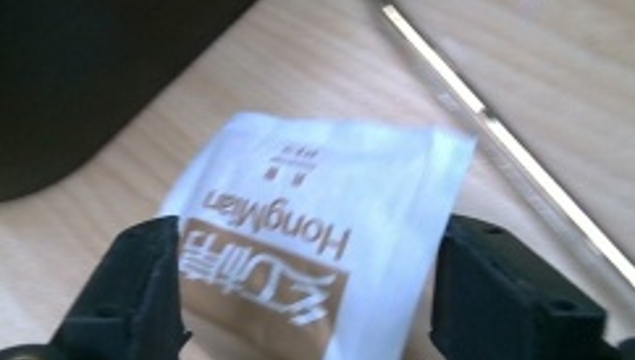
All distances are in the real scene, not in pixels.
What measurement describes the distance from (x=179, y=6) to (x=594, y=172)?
103 millimetres

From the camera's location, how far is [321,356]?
0.107m

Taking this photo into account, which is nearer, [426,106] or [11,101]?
[11,101]

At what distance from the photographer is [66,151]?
135 millimetres

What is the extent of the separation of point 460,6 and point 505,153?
0.044m

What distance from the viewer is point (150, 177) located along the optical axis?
0.141 m

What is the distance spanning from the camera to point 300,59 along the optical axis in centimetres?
15.4

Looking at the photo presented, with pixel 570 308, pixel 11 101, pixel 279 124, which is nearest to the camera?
pixel 570 308

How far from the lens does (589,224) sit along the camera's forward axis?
5.15 inches

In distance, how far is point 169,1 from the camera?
0.132 metres

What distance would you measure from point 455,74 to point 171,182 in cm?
7.6

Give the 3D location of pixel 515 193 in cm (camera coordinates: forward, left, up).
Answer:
(13.5, -4.5, -0.3)

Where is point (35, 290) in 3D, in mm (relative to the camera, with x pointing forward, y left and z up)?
(130, 68, -26)

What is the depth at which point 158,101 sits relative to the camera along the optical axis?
15.0cm

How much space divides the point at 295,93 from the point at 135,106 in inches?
1.63

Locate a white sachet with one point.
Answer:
(337, 180)

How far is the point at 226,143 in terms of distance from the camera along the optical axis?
13.7cm
